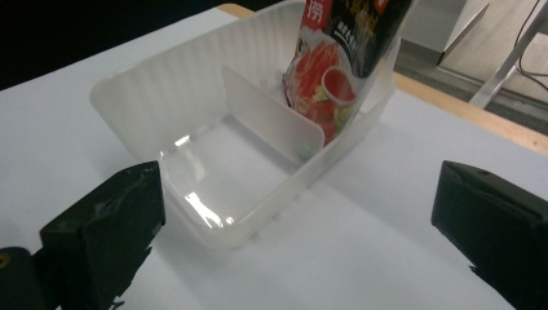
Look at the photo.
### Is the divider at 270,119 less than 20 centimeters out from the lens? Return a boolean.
False

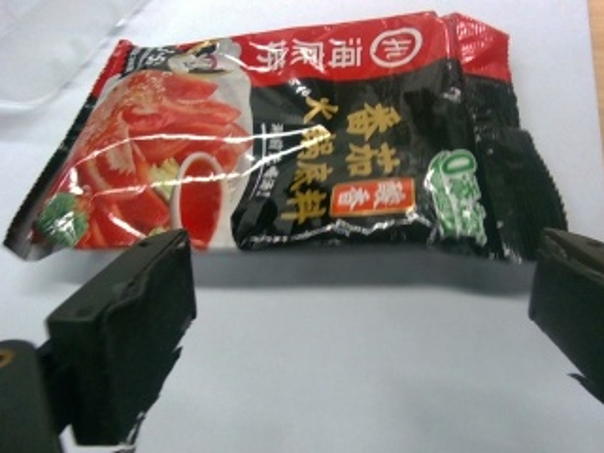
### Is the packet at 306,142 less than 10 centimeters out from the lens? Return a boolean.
False

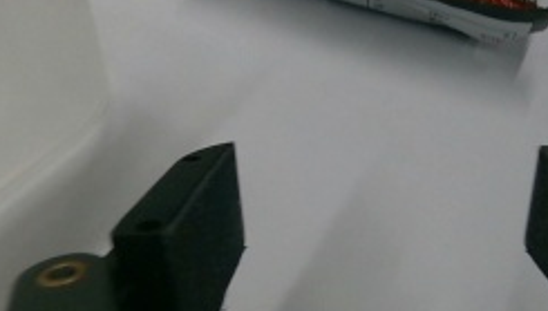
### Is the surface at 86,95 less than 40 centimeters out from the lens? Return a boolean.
True

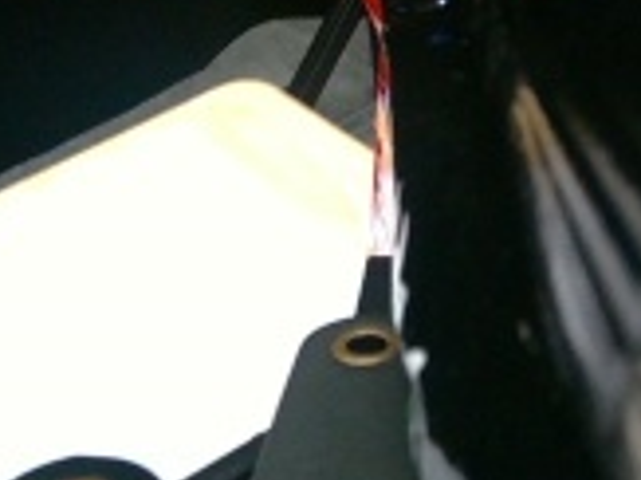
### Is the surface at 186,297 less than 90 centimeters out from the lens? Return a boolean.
True

